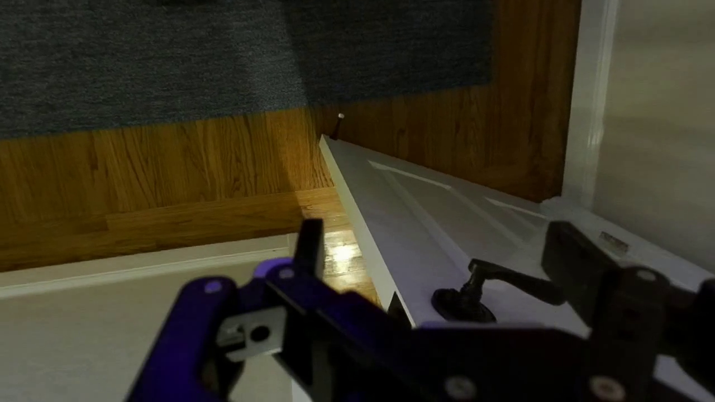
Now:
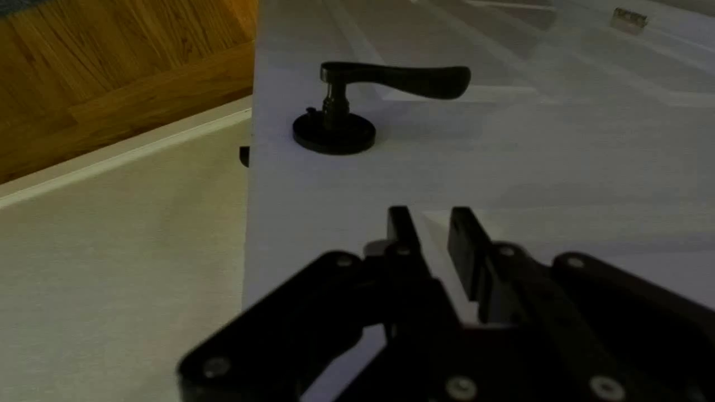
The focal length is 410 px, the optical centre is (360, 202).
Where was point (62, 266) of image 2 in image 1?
[67, 380]
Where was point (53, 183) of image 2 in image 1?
[61, 283]
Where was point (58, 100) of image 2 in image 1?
[101, 206]
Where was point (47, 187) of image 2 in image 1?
[54, 286]
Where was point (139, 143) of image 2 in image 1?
[161, 259]
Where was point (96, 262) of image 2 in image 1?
[107, 383]
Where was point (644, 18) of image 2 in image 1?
[627, 245]
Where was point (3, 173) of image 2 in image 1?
[9, 261]
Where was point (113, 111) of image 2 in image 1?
[146, 225]
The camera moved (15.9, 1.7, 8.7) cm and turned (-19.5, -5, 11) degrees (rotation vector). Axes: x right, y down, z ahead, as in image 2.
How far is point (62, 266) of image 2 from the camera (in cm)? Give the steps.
Same point in image 1: (67, 380)
Lens distortion: small
Without the rotation = (67, 380) rotated by (19.5, 5, -11) degrees = (163, 267)
Disparity in x = 163 − 62 = 101 px
Pixels from centre = 163 − 360 = -197 px
Depth = (focal length × move right − pixels from centre × move ahead) ÷ disparity = (410 × 15.9 − (-197) × 8.7) ÷ 101 = (6519 − (-1713.9)) ÷ 101 = 8232.9 ÷ 101 = 81.5 cm
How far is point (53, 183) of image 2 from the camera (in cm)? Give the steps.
Same point in image 1: (61, 283)
Lens distortion: small
Without the rotation = (61, 283) rotated by (19.5, 5, -11) degrees = (126, 190)
Disparity in x = 126 − 53 = 73 px
Pixels from centre = 126 − 360 = -234 px
Depth = (focal length × move right − pixels from centre × move ahead) ÷ disparity = (410 × 15.9 − (-234) × 8.7) ÷ 73 = (6519 − (-2035.8)) ÷ 73 = 8554.8 ÷ 73 = 117.2 cm
